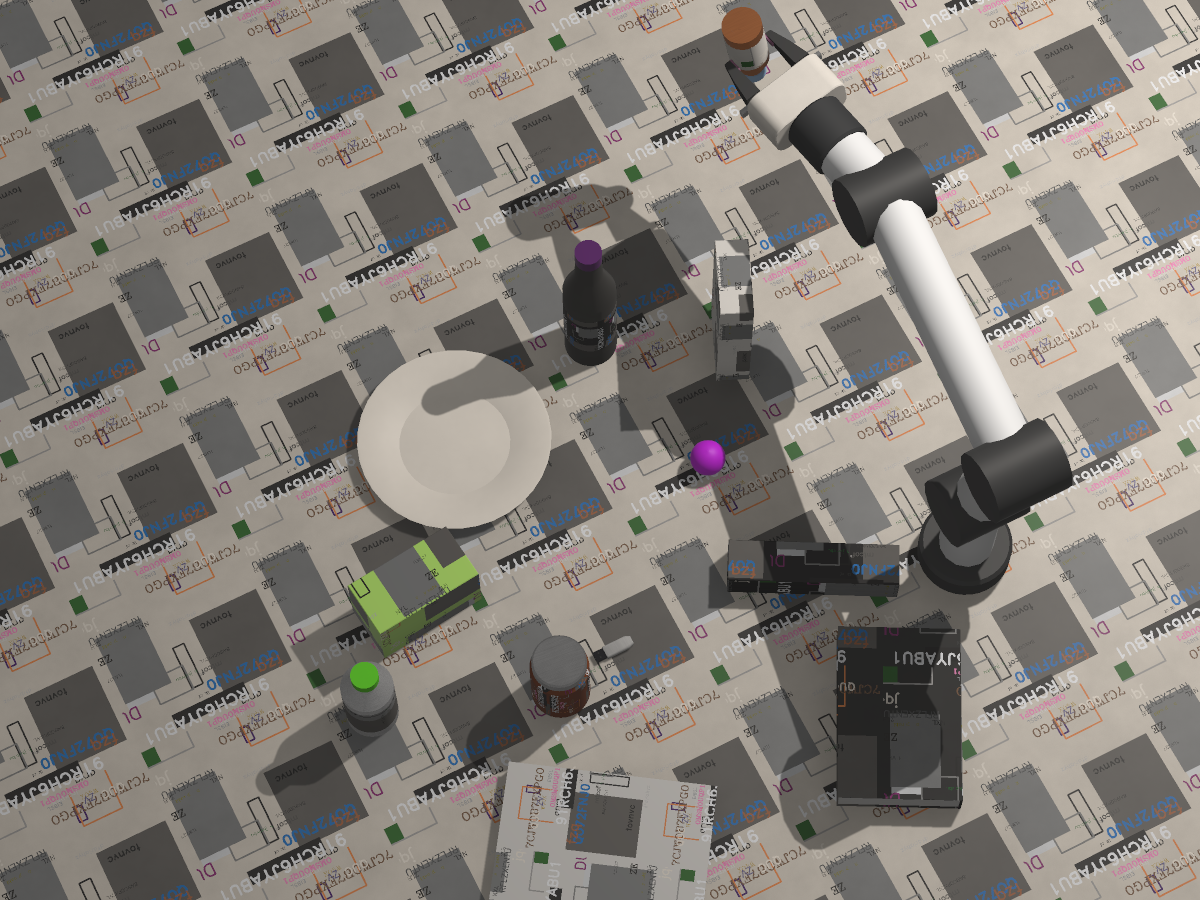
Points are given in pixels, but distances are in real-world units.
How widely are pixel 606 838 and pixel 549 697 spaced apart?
0.163m

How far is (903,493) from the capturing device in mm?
3697

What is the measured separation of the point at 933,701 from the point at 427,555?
572mm

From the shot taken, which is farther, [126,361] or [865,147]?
[126,361]

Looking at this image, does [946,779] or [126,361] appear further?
[126,361]

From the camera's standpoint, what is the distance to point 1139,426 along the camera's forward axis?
3727mm

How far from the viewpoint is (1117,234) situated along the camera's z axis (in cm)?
382.2

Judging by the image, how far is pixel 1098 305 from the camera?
3787 millimetres

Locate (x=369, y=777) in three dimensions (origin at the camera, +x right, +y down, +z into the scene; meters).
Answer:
(-0.250, 0.355, 3.573)

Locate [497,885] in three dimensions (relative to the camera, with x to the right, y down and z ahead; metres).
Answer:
(-0.109, 0.464, 3.506)

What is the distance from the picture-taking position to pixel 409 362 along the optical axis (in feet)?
12.299

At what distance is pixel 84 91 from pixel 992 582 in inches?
48.14

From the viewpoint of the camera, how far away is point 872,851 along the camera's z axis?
11.599 feet

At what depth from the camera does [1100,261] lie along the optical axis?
3.809 m

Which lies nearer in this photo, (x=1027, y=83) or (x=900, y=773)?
(x=900, y=773)

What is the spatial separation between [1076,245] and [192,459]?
3.436 ft

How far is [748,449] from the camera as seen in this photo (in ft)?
12.205
